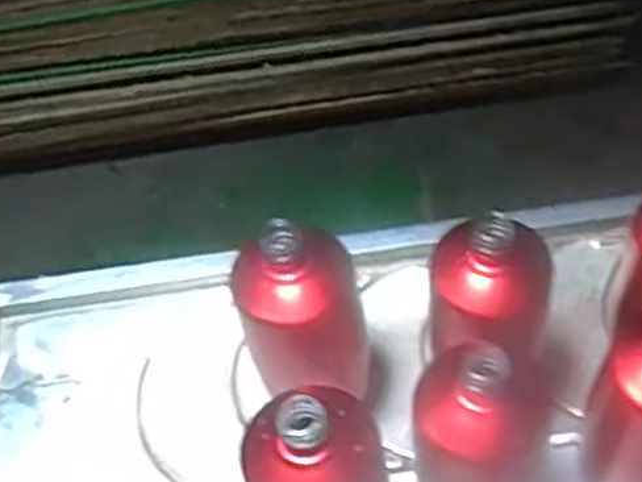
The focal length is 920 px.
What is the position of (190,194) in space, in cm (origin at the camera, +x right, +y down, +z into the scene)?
(-24.6, -8.6, 180.8)

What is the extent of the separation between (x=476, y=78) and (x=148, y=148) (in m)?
0.61

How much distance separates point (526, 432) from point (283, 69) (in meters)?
1.12

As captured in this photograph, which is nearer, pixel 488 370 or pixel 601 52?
pixel 488 370

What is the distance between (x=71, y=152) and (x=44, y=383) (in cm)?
101.2

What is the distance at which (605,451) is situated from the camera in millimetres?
582

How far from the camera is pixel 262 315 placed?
1.936ft

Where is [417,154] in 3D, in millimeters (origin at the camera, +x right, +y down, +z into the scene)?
(183, -159, 1728)

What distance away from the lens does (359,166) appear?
1.76m

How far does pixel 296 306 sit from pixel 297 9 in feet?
3.43

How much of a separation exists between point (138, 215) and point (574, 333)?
1211mm

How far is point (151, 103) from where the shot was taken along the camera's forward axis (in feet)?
5.47

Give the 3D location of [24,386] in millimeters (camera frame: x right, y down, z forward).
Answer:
(-241, 121, 775)

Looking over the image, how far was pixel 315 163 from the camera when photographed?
177.2cm

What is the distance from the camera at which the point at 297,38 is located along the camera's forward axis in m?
1.59

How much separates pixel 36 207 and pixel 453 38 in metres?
0.82

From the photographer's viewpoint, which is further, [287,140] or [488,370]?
[287,140]

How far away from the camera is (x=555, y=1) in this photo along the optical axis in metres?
1.56

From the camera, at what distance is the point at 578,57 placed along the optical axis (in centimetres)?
165.3

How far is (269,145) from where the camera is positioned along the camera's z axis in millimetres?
1773
